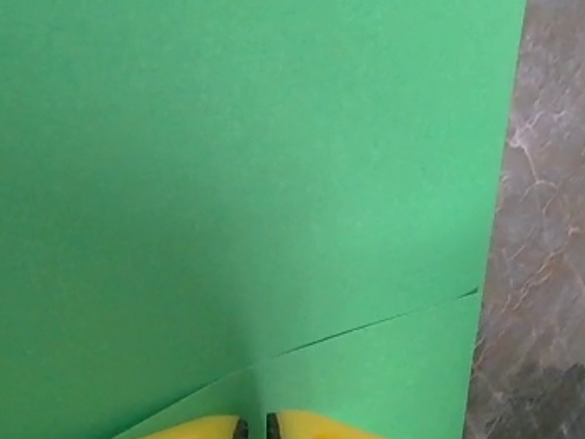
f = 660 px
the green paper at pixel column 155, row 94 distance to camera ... 73 mm
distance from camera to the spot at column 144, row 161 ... 74 mm
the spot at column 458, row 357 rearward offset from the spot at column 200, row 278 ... 43 mm
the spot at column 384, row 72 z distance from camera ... 95 mm
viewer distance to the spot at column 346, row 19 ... 88 mm
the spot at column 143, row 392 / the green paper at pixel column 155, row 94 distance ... 37 mm
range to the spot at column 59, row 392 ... 74 mm
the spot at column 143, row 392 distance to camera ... 81 mm
